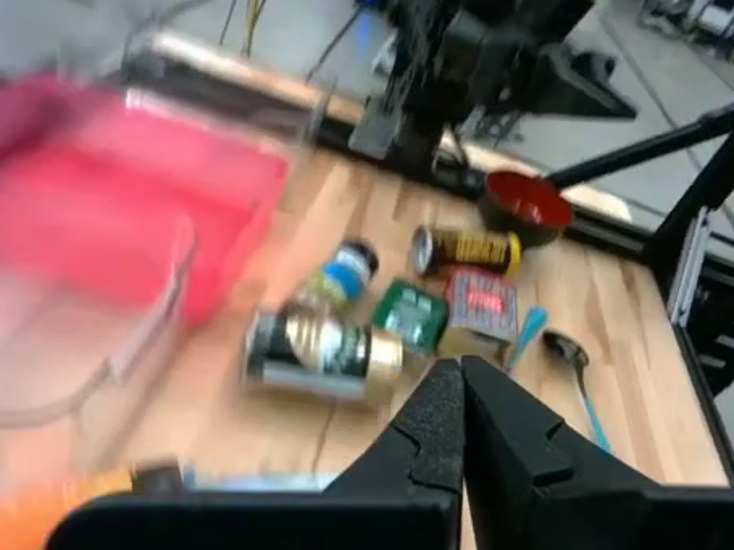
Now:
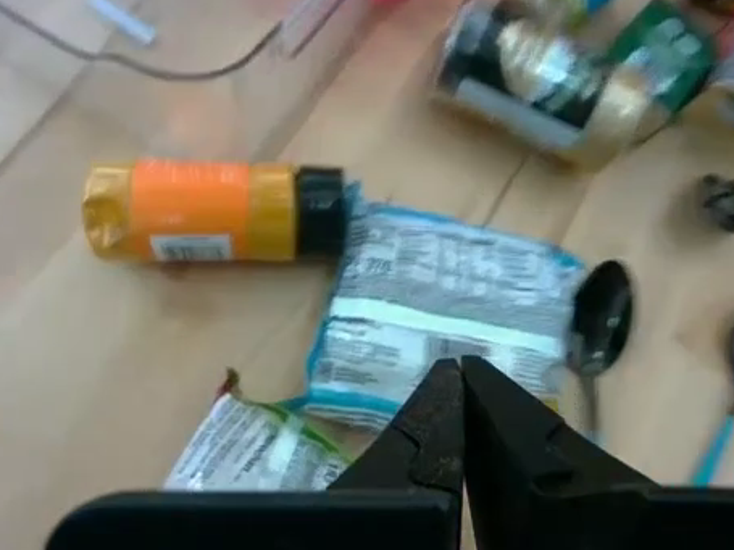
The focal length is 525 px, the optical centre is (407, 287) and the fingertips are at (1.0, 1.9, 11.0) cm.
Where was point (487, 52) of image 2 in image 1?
[279, 342]
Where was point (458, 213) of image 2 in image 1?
[287, 469]
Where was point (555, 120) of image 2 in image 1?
[345, 376]
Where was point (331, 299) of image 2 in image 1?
out of view
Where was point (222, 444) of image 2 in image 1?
out of view
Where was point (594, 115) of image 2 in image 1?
[370, 365]
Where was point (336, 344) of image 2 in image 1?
out of view
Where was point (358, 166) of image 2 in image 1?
[191, 453]
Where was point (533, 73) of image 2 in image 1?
[317, 348]
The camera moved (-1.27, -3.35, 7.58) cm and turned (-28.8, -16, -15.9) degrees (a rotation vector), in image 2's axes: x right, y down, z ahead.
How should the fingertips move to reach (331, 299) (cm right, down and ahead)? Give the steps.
Match in image 1: out of view, so can't triangulate
Depth ≈ 25.5 cm
Right of the camera = (x - centre x) × depth / focal length = (331 - 407) × 25.5 / 525 = -3.7 cm
Down from the camera = (y - centre y) × depth / focal length = (299 - 287) × 25.5 / 525 = 0.6 cm
From the fingertips = (right, down, depth) - fingertips = (-3.7, 0.6, 25.5) - (1.0, 1.9, 11.0) = (-4.7, -1.3, 14.5) cm
If I closed now, would that point be between the fingertips? no
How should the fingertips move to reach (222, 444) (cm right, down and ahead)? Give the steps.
Match in image 1: out of view, so can't triangulate
Depth ≈ 21.1 cm
Right of the camera = (x - centre x) × depth / focal length = (222 - 407) × 21.1 / 525 = -7.4 cm
Down from the camera = (y - centre y) × depth / focal length = (444 - 287) × 21.1 / 525 = 6.3 cm
From the fingertips = (right, down, depth) - fingertips = (-7.4, 6.3, 21.1) - (1.0, 1.9, 11.0) = (-8.4, 4.4, 10.1) cm
If I closed now, would that point be between the fingertips? no
